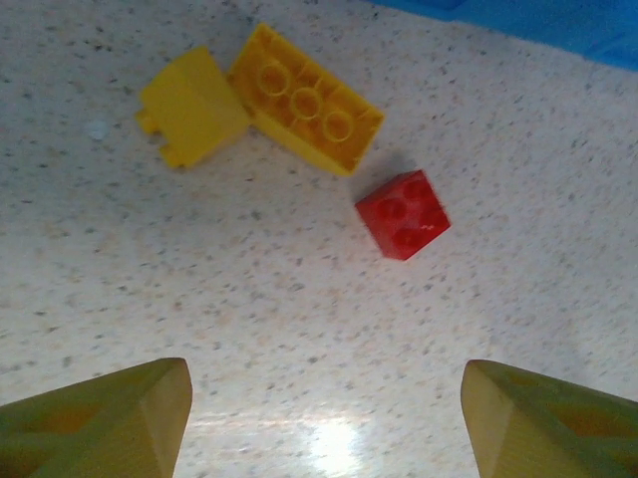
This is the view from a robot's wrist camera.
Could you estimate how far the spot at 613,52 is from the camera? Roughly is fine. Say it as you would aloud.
Eight inches
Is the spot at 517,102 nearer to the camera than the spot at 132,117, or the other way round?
The spot at 132,117
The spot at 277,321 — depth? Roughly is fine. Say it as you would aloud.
Seven inches
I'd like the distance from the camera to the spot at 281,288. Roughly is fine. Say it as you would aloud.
Seven inches
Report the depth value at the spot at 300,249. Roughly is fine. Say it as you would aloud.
Seven inches
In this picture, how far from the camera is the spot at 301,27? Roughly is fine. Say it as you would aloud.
Seven inches
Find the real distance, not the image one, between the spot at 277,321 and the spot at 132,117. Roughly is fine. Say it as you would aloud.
Four inches
